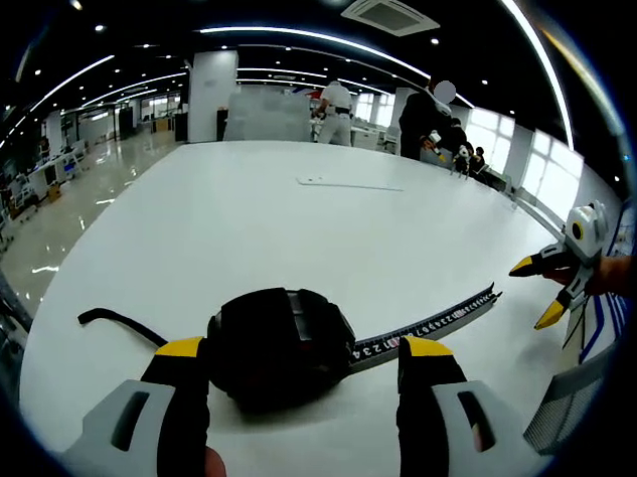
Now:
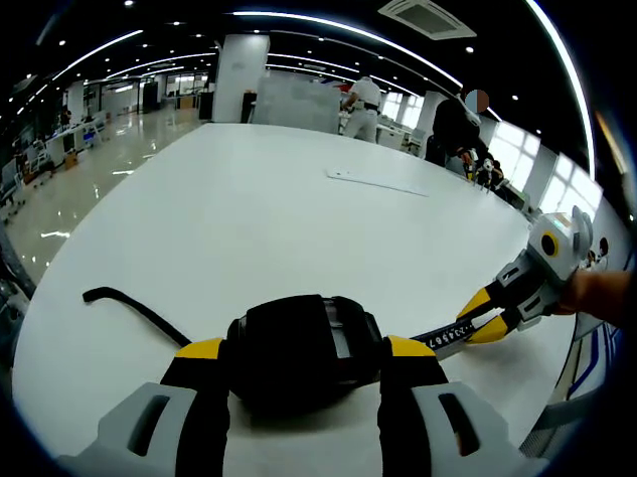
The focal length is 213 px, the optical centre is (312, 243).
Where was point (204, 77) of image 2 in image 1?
[177, 99]
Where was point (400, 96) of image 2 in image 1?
[371, 96]
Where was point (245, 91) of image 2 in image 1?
[217, 108]
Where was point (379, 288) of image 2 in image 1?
[359, 282]
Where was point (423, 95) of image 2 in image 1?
[393, 92]
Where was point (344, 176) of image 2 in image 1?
[318, 181]
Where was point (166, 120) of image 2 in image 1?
[144, 145]
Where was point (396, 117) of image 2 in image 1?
[370, 117]
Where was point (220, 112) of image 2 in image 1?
[195, 132]
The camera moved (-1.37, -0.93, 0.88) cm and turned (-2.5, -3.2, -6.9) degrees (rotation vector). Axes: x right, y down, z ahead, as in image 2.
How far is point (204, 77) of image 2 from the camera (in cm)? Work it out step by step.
Match in image 1: (177, 99)
Lens distortion: too large to triangulate
Depth by eye: about 344.1 cm
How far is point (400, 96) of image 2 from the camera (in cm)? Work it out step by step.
Match in image 1: (371, 96)
Lens distortion: too large to triangulate
Depth by eye: about 493.8 cm
